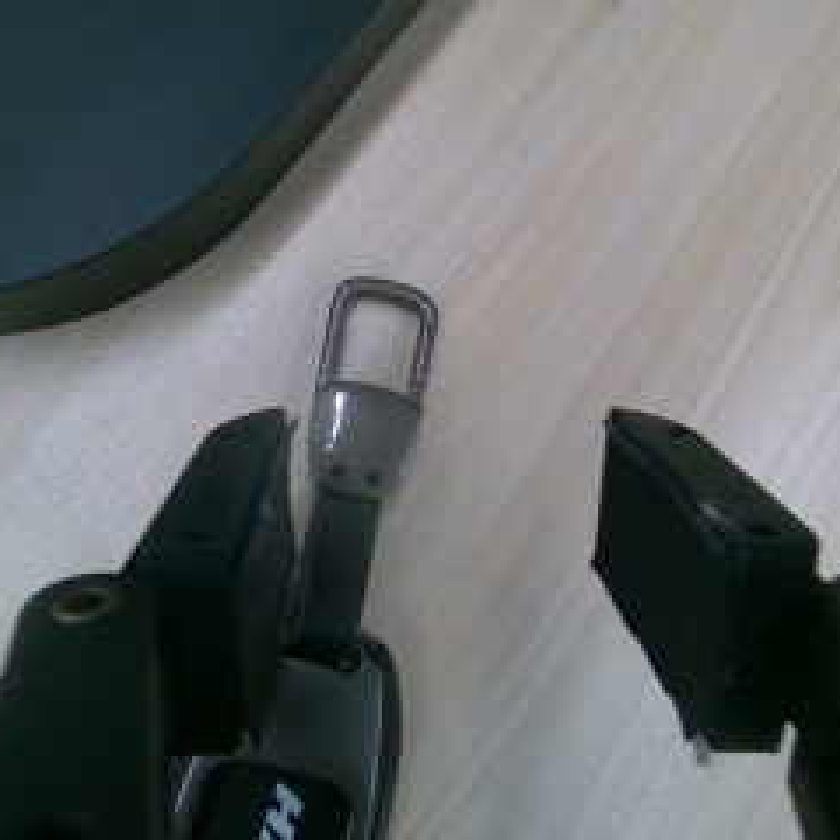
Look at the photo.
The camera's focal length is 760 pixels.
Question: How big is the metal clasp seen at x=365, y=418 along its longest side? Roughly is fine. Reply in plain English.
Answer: Taking its longest dimension, the metal clasp seen at x=365, y=418 measures about 0.04 metres.

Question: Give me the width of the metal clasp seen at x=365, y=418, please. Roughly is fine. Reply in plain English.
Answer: Edge to edge, the metal clasp seen at x=365, y=418 spans 0.02 metres.

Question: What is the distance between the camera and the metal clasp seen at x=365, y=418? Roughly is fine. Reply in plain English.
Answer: In camera coordinates, the metal clasp seen at x=365, y=418 has a depth of 0.14 metres.

